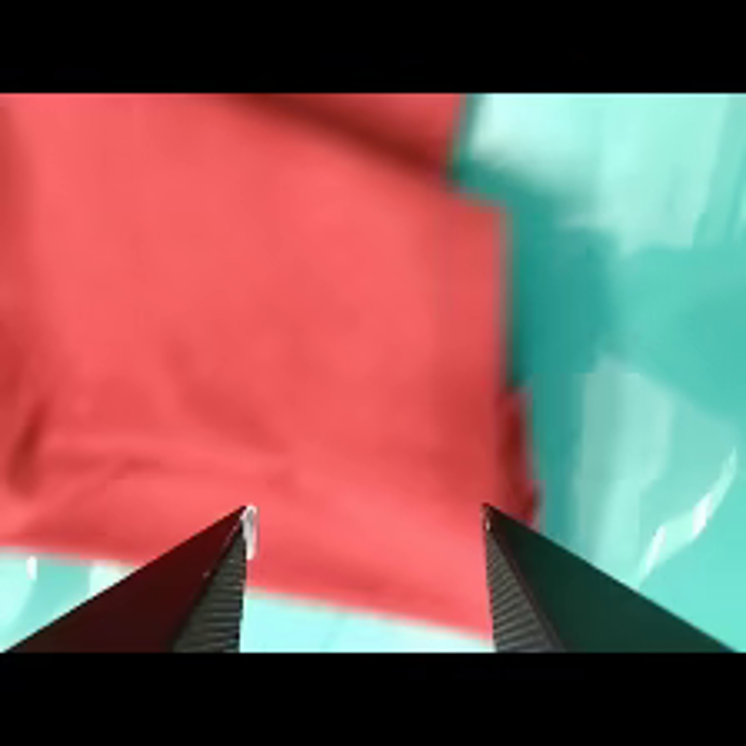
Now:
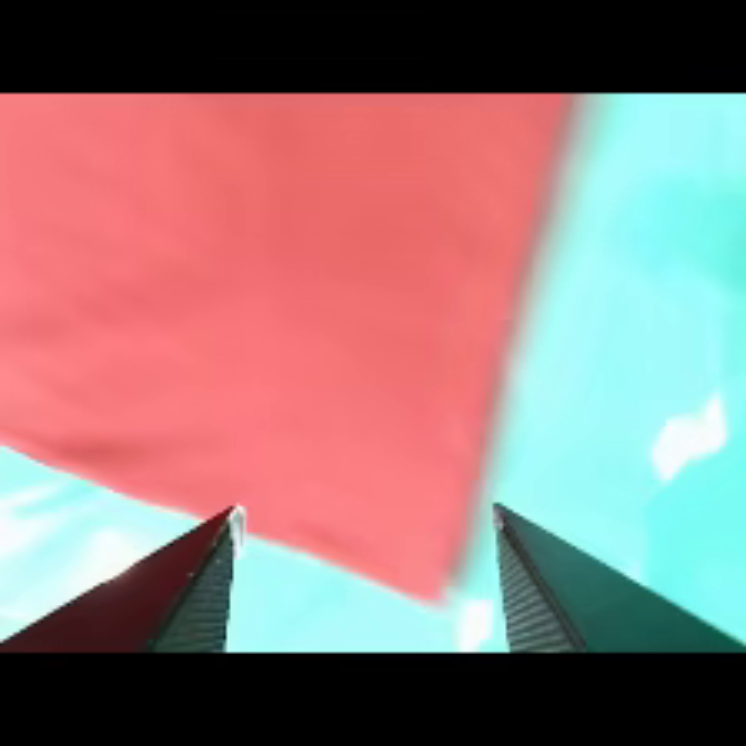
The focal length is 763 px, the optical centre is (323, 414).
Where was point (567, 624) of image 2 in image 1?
on the gripper
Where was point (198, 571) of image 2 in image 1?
on the gripper
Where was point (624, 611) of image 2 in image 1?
on the gripper
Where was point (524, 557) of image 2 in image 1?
on the gripper
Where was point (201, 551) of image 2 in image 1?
on the gripper
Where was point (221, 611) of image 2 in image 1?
on the gripper
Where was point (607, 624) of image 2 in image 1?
on the gripper
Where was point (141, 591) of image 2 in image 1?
on the gripper
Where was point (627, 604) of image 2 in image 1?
on the gripper
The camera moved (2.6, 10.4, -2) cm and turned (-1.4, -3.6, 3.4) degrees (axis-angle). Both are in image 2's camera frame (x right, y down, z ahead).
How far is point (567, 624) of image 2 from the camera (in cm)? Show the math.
Match in image 1: it moves with the camera, so can't triangulate
Depth by eye: about 13.3 cm
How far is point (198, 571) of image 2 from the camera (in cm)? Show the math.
Match in image 1: it moves with the camera, so can't triangulate
Depth by eye: about 13.4 cm
